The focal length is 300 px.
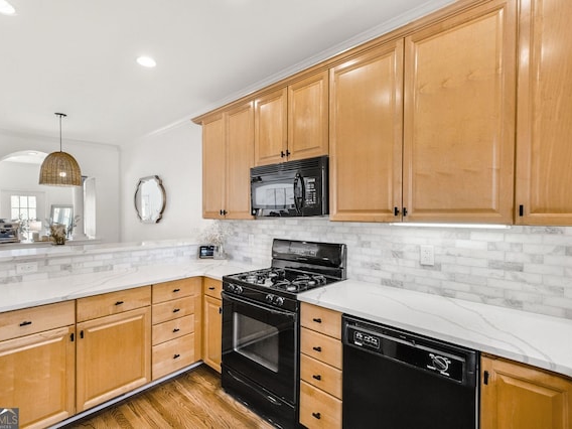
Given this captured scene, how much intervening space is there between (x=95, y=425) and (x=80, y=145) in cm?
464

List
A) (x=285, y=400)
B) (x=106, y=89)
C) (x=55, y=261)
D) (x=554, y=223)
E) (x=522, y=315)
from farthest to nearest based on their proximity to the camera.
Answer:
(x=106, y=89) > (x=55, y=261) > (x=285, y=400) > (x=522, y=315) > (x=554, y=223)

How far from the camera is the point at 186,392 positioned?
2.43 metres

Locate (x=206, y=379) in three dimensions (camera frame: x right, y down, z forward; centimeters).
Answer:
(-70, 145, 262)

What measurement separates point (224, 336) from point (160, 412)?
67cm

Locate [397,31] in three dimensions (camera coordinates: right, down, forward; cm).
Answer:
(64, -105, 175)

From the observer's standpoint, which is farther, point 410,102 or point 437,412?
point 410,102

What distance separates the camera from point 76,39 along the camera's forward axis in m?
2.13

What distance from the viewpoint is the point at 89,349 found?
6.75ft

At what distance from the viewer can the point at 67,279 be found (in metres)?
2.34

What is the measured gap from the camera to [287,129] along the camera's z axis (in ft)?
7.64

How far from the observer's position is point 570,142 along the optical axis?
127 cm

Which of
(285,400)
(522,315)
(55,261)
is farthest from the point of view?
(55,261)

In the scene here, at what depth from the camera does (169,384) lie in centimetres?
254

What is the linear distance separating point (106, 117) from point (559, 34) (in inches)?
174

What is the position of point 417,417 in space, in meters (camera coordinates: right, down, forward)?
(0.62, 0.95, 1.43)

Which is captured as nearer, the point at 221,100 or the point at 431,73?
the point at 431,73

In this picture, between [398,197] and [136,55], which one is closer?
[398,197]

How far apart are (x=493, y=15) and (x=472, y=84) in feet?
1.02

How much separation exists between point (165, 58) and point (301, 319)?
227 cm

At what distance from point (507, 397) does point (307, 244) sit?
1.57 meters

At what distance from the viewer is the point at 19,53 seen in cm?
231

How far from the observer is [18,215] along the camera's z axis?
739cm
